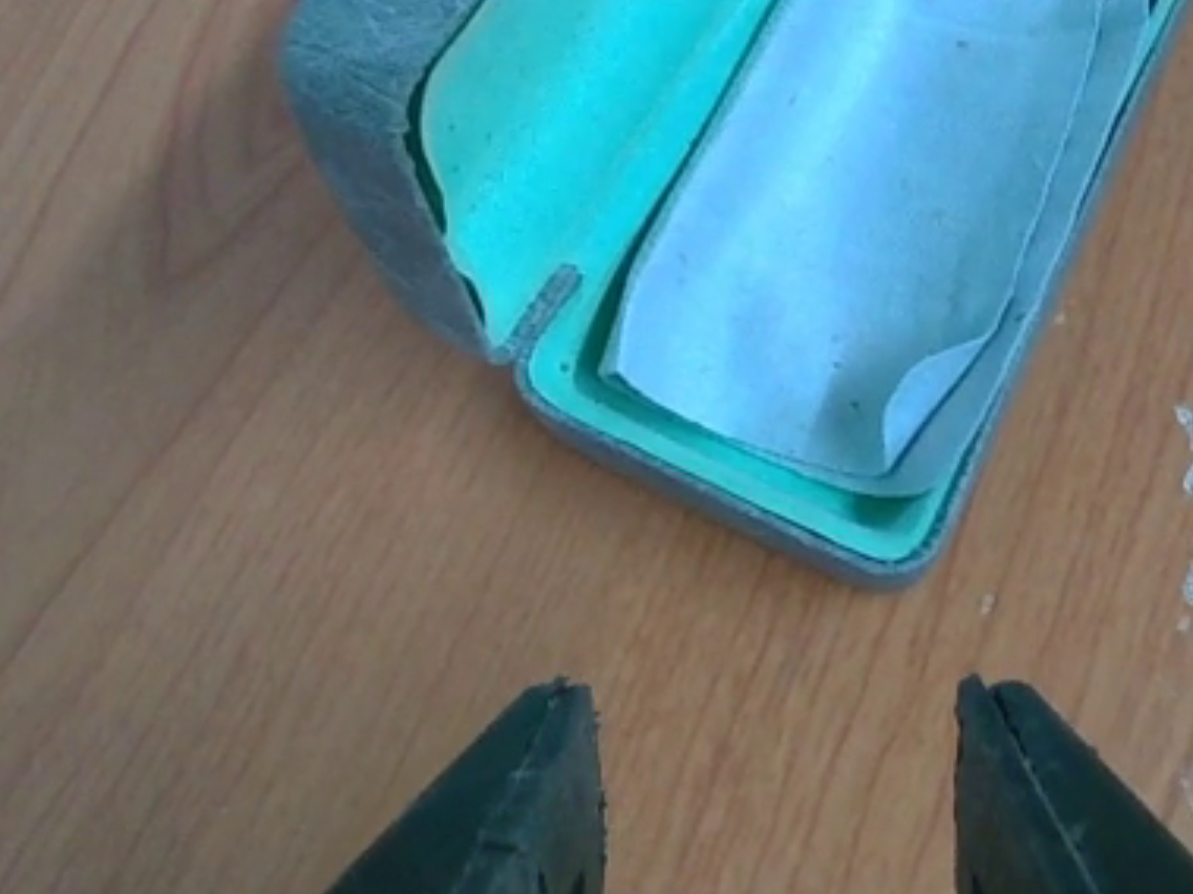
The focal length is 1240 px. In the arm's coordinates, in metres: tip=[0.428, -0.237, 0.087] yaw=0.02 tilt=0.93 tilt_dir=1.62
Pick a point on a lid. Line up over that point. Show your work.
Lid: pixel (558, 33)
Going straight down, the gripper lands at: (804, 849)
Gap right in the picture ≈ -0.032 m
Gap up in the picture ≈ 0.105 m
Picture right, in the arm's axes = (cos(yaw), sin(yaw)) = (cos(0.02), sin(0.02)) = (1.000, 0.020)
Picture up, in the arm's axes = (-sin(yaw), cos(yaw)) = (-0.020, 1.000)
Move = gap right · picture right + gap up · picture up = -0.032 · (1.000, 0.020) + 0.105 · (-0.020, 1.000) = (-0.034, 0.104) m
Goal = tip + move = (0.428, -0.237) + (-0.034, 0.104) = (0.394, -0.133) m
Distance to move = √((-0.034)² + 0.104²) = 0.109 m
Lined up already (within 0.02 m)? 0.109 ≥ 0.02, so no
